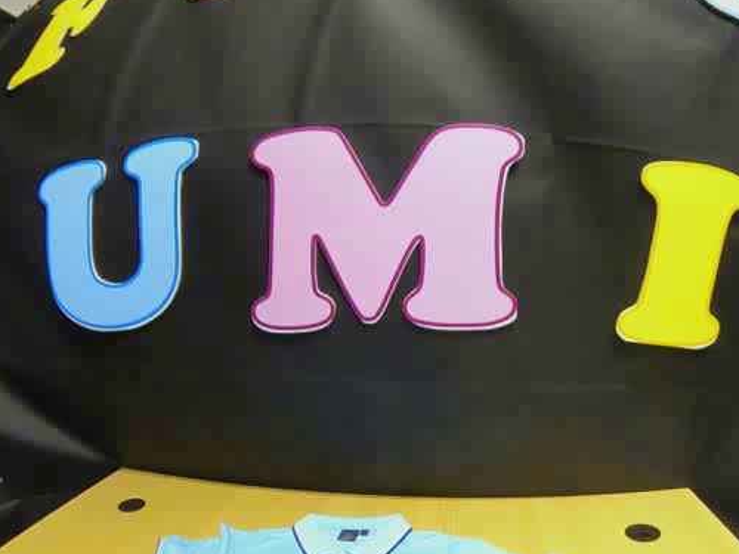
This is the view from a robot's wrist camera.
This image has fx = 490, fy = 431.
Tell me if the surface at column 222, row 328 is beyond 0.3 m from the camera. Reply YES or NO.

YES.

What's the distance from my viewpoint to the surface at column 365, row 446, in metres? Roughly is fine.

0.67

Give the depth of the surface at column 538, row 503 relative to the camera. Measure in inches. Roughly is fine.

24

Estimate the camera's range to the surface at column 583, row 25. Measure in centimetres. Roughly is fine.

53

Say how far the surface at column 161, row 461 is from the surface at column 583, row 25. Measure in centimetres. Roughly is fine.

104

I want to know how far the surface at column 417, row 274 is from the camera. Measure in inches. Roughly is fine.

24

